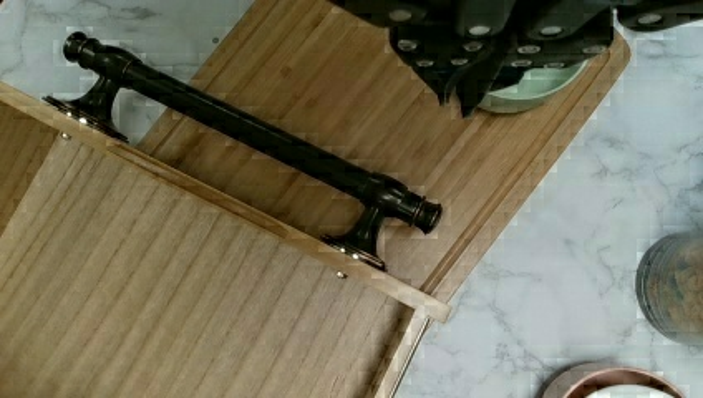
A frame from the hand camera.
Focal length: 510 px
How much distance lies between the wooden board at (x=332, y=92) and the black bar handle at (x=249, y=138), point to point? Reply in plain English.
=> Straight-line distance, the wooden board at (x=332, y=92) to the black bar handle at (x=249, y=138): 0.107 m.
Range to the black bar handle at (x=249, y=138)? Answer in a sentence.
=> The scene depth at the black bar handle at (x=249, y=138) is 0.376 m.
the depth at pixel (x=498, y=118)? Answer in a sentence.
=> The picture puts pixel (x=498, y=118) at a depth of 0.439 m.
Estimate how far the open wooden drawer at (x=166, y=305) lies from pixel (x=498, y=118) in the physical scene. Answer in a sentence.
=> The distance of pixel (x=498, y=118) from the open wooden drawer at (x=166, y=305) is about 0.318 m.
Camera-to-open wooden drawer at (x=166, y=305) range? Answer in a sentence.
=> The open wooden drawer at (x=166, y=305) appears at a camera distance of 0.418 m.
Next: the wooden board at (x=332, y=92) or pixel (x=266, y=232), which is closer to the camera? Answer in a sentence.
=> Checking the wooden board at (x=332, y=92) against pixel (x=266, y=232), the one with less depth is pixel (x=266, y=232).
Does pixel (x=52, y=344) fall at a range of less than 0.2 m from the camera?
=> no
